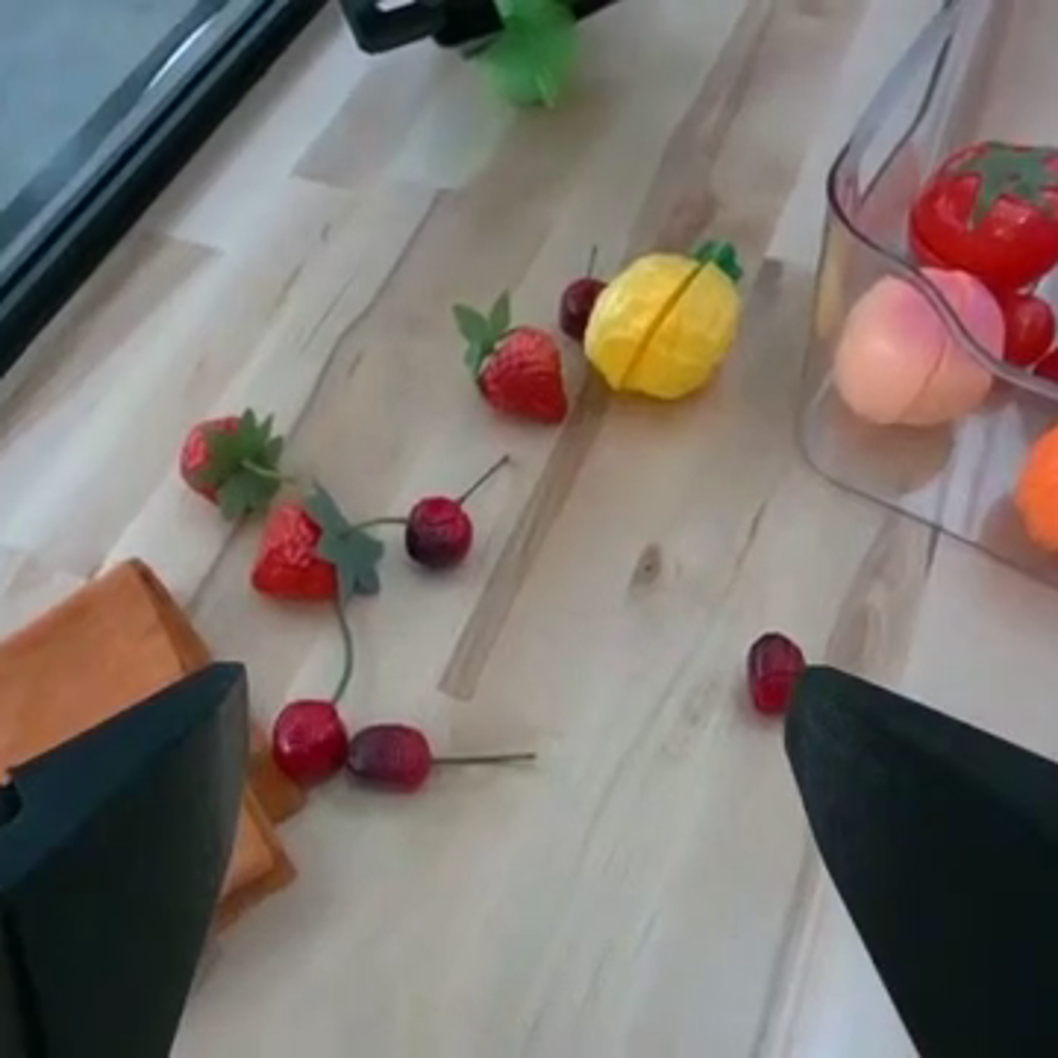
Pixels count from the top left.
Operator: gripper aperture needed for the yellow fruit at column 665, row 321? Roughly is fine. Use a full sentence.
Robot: The yellow fruit at column 665, row 321 has a width of 5 cm.
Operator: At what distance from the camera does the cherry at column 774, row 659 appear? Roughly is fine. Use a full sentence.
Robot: From the viewpoint of this photo, the cherry at column 774, row 659 is 28 cm away.
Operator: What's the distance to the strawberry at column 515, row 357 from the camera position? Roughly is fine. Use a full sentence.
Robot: The strawberry at column 515, row 357 is at a depth of 34 cm.
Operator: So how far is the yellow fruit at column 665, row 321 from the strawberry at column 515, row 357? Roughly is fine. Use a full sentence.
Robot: A string stretched from the yellow fruit at column 665, row 321 to the strawberry at column 515, row 357 would measure 5 cm.
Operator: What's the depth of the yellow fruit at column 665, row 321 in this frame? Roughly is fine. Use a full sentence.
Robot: The yellow fruit at column 665, row 321 is at a depth of 33 cm.
